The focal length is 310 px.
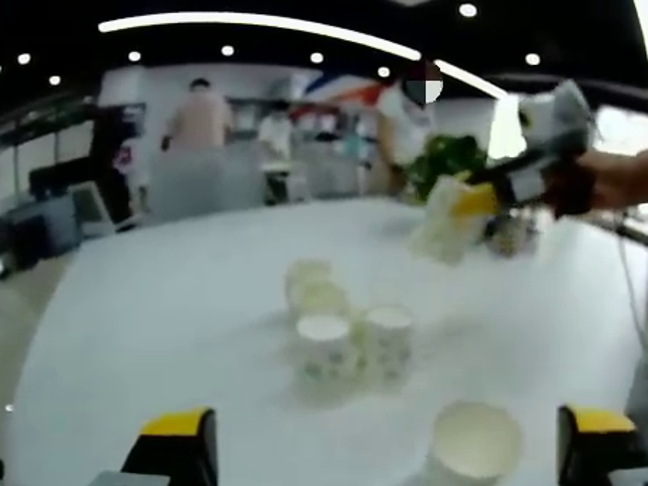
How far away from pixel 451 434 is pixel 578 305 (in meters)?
0.539

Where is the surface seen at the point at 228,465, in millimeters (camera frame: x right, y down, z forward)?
(-97, 192, 214)

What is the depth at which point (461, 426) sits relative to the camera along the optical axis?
0.171 metres

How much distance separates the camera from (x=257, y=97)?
4.684 meters

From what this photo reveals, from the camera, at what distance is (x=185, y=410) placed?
0.274 m

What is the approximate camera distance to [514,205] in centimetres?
26.8

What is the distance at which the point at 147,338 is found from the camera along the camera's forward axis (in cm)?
39.2

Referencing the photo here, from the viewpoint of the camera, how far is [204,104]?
2074mm

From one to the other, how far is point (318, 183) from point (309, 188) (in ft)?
0.297

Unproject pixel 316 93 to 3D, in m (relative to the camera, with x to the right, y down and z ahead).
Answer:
(-0.224, -2.665, 5.025)

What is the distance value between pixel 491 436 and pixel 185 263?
26.60 inches

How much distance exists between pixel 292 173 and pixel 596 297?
2.585 metres

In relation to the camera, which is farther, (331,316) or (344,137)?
(344,137)

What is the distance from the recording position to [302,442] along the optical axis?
244mm

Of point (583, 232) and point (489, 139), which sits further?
point (489, 139)

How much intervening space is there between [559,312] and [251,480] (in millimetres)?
581

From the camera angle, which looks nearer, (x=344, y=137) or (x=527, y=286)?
(x=527, y=286)

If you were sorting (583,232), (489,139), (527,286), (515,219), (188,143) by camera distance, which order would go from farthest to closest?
(489,139), (188,143), (583,232), (515,219), (527,286)

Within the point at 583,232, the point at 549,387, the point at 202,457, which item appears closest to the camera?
the point at 202,457

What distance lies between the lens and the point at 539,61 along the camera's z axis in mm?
3209

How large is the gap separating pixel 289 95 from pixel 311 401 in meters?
5.356

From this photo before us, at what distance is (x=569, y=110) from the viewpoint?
8.61 inches

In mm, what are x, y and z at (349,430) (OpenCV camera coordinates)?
(19, 179, 257)
